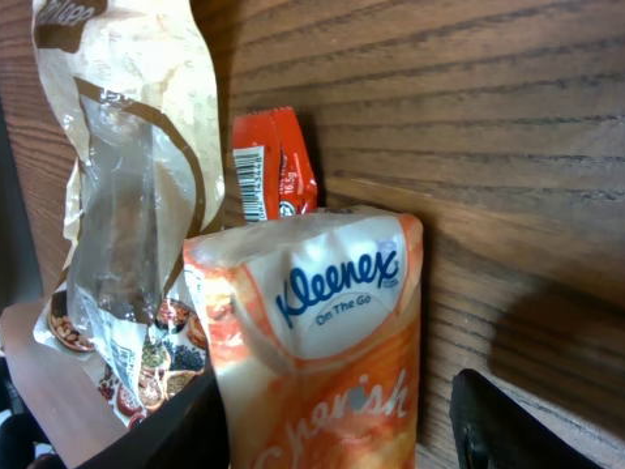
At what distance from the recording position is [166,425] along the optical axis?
6.8 cm

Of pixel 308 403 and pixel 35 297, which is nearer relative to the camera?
pixel 308 403

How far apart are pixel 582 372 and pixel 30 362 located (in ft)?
2.08

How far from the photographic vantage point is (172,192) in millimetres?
165

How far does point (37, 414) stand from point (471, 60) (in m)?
0.73

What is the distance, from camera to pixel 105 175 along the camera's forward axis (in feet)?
0.63

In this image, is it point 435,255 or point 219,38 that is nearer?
point 435,255

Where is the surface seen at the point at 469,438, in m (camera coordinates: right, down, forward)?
(0.031, 0.040, 0.081)

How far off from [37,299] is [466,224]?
43.3cm

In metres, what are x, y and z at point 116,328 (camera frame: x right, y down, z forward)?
(-0.076, 0.037, 0.173)

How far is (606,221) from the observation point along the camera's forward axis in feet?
0.24

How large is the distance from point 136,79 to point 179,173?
0.120 feet

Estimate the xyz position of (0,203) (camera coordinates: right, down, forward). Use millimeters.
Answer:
(-248, -25, 357)

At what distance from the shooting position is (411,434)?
10.8cm

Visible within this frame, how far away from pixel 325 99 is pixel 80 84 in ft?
0.29

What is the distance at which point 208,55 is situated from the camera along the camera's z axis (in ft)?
0.43

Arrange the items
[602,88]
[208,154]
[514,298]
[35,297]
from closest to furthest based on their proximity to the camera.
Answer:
[602,88]
[514,298]
[208,154]
[35,297]

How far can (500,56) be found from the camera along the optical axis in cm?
8.2

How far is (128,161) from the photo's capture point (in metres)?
0.17

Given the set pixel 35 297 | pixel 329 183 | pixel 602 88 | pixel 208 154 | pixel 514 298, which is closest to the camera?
pixel 602 88

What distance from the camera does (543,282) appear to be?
0.09 metres

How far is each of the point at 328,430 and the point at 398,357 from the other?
0.074ft

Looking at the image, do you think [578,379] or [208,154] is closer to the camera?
[578,379]
